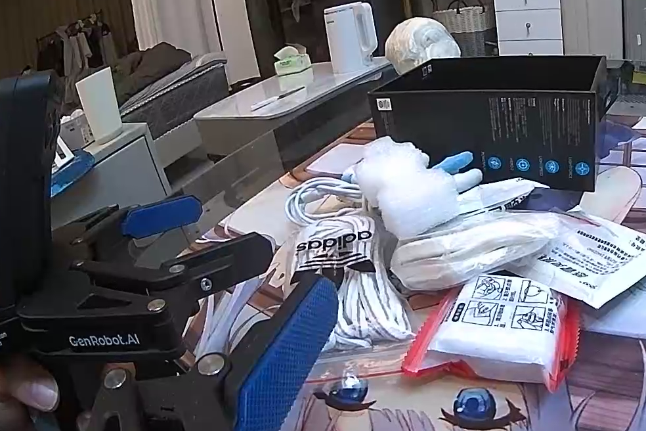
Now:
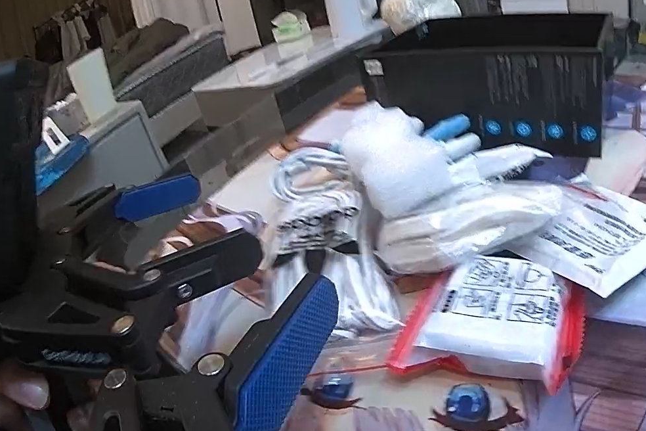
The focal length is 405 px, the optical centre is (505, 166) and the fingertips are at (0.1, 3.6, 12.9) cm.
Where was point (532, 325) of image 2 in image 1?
[533, 332]
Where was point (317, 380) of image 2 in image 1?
[333, 385]
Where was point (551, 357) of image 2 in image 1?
[550, 360]
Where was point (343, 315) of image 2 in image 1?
[360, 326]
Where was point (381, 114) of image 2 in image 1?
[393, 147]
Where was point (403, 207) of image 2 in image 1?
[415, 230]
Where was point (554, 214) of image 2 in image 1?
[552, 238]
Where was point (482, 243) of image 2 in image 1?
[487, 262]
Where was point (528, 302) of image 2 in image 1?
[529, 313]
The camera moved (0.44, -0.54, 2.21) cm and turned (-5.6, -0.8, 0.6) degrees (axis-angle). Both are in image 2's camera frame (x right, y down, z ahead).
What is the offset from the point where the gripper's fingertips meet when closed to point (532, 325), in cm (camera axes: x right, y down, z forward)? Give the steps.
Match in image 1: (533, 332)
Lens distortion: small
Without the rotation = (533, 332) rotated by (5.6, 0.8, -0.6) degrees = (539, 287)
Disparity in y = 287 - 325 = -38 px
Pixels from centre = 287 - 166 = 121 px
Depth = (focal length * move down - pixels from centre * move ahead) / disparity = (405 * (-0.54) - 121 * 2.21) / (-38) = (-218.7 - 267.41) / (-38) = -486.11 / (-38) = 12.8 cm
Right of the camera ≈ 0.9 cm
Down from the camera ≈ 5.3 cm
Offset = (right, down, depth) - fingertips = (0.9, 5.3, 12.8) - (0.1, 3.6, 12.9) = (0.8, 1.7, -0.1) cm
Would the fingertips close on that exact spot? maybe
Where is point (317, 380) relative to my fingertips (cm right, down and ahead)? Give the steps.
Match in image 1: (333, 385)
Lens distortion: large, but it mostly cancels out here
Without the rotation = (333, 385) rotated by (5.6, 0.8, -0.6) degrees = (349, 337)
Disparity in y = 337 - 380 = -43 px
Pixels from centre = 337 - 166 = 171 px
Depth = (focal length * move down - pixels from centre * move ahead) / disparity = (405 * (-0.54) - 171 * 2.21) / (-43) = (-218.7 - 377.91) / (-43) = -596.61 / (-43) = 13.9 cm
Right of the camera ≈ -7.9 cm
Down from the camera ≈ 9.0 cm
Offset = (right, down, depth) - fingertips = (-7.9, 9.0, 13.9) - (0.1, 3.6, 12.9) = (-8.0, 5.4, 1.0) cm
Would the fingertips close on that exact spot? no
